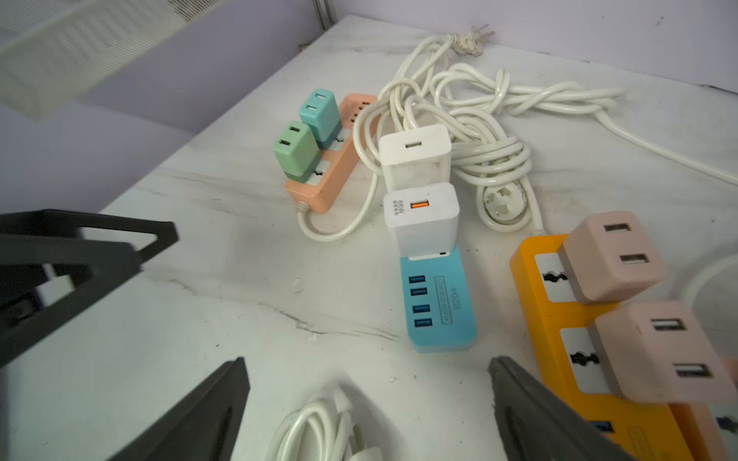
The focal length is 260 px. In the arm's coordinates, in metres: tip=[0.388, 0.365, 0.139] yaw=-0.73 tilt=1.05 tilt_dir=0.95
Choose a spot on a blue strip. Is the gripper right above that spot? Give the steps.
Blue strip: pixel (442, 303)
Spot straight below the gripper: (397, 389)
Gap right in the image ≈ 0.039 m
Gap up in the image ≈ 0.050 m
Image right, in the arm's axes = (cos(yaw), sin(yaw)) = (cos(-0.73), sin(-0.73)) = (0.745, -0.667)
Image up, in the arm's axes = (-sin(yaw), cos(yaw)) = (0.667, 0.745)
Move = gap right · image right + gap up · image up = 0.039 · (0.745, -0.667) + 0.050 · (0.667, 0.745) = (0.062, 0.011) m
Target = tip + move = (0.388, 0.365) + (0.062, 0.011) = (0.450, 0.376) m
Length of the move = √(0.062² + 0.011²) = 0.063 m
Lined up (within 0.02 m)? 0.063 ≥ 0.02, so no
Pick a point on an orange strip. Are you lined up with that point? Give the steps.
Orange strip: pixel (546, 303)
Spot straight below the gripper: (397, 389)
Gap right in the image ≈ 0.108 m
Gap up in the image ≈ 0.046 m
Image right, in the arm's axes = (cos(yaw), sin(yaw)) = (cos(-0.73), sin(-0.73)) = (0.745, -0.667)
Image up, in the arm's axes = (-sin(yaw), cos(yaw)) = (0.667, 0.745)
Move = gap right · image right + gap up · image up = 0.108 · (0.745, -0.667) + 0.046 · (0.667, 0.745) = (0.111, -0.038) m
Target = tip + move = (0.388, 0.365) + (0.111, -0.038) = (0.499, 0.327) m
Length of the move = √(0.111² + (-0.038)²) = 0.117 m
Lined up (within 0.02 m)? 0.117 ≥ 0.02, so no
